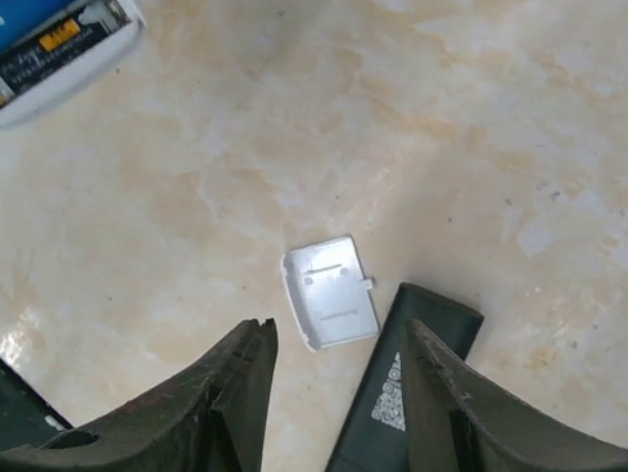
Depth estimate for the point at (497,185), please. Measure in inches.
Roughly 9.3 inches
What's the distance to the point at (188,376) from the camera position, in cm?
Roughly 10.2 centimetres
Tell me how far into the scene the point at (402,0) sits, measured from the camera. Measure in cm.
Roughly 23.5 centimetres
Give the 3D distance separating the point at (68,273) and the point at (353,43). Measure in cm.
Roughly 18.8 centimetres
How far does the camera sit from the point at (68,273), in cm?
Roughly 29.9 centimetres
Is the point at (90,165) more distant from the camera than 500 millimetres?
No
